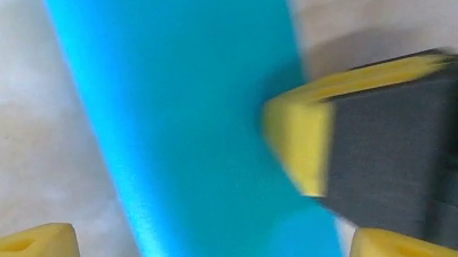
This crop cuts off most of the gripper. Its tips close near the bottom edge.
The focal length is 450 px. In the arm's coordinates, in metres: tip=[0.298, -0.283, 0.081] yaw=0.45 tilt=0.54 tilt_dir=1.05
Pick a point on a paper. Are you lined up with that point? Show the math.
Paper: at (178, 128)
Spot straight below the gripper: (130, 160)
Gap right in the picture ≈ 0.019 m
Gap up in the picture ≈ 0.009 m
Picture right, in the arm's axes = (cos(yaw), sin(yaw)) = (cos(0.45), sin(0.45)) = (0.900, 0.435)
Picture up, in the arm's axes = (-sin(yaw), cos(yaw)) = (-0.435, 0.900)
Move = gap right · picture right + gap up · picture up = 0.019 · (0.900, 0.435) + 0.009 · (-0.435, 0.900) = (0.013, 0.016) m
Goal = tip + move = (0.298, -0.283) + (0.013, 0.016) = (0.311, -0.267) m
Distance to move = √(0.013² + 0.016²) = 0.021 m
Lined up (within 0.02 m)? 0.021 ≥ 0.02, so no
